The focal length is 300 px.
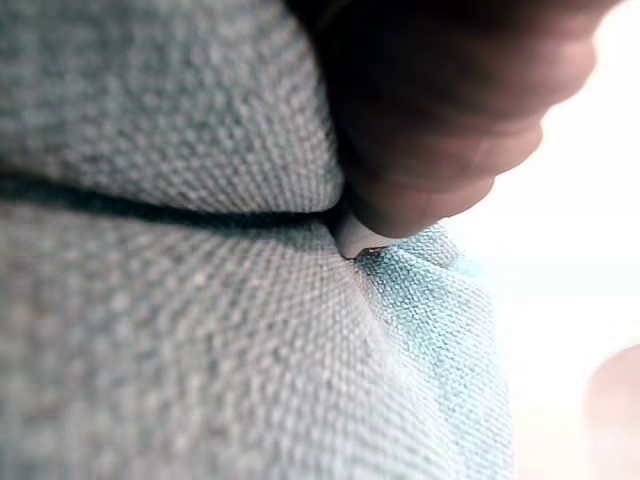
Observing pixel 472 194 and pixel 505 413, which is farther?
pixel 505 413

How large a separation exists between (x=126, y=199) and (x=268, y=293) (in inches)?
1.19

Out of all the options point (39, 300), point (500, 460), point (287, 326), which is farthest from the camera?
point (500, 460)

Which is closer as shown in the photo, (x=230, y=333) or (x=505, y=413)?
(x=230, y=333)

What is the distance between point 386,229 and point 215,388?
50 mm

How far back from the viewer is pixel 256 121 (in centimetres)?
5.1

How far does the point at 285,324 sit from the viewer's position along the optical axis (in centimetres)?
6.3

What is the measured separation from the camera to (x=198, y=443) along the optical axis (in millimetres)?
52

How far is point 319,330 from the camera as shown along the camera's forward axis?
68 mm

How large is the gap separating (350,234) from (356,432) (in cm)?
4.5

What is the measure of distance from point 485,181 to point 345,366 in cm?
5.2

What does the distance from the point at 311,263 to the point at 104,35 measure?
0.174ft

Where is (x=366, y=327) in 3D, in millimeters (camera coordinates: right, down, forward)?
(10, 21, 81)

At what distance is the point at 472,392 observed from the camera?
0.288 ft

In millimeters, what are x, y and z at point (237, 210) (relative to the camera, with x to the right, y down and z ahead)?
(-19, -8, 62)

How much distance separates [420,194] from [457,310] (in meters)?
0.05

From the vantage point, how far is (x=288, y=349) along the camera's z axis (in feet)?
0.20

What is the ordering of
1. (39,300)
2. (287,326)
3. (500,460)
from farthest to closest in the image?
(500,460) → (287,326) → (39,300)

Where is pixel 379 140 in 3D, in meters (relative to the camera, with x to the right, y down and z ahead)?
(0.010, -0.022, 0.062)

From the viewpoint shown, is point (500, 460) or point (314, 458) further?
point (500, 460)

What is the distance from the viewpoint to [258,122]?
5.2 centimetres

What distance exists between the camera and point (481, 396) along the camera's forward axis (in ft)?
0.29

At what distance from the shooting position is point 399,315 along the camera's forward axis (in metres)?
0.09
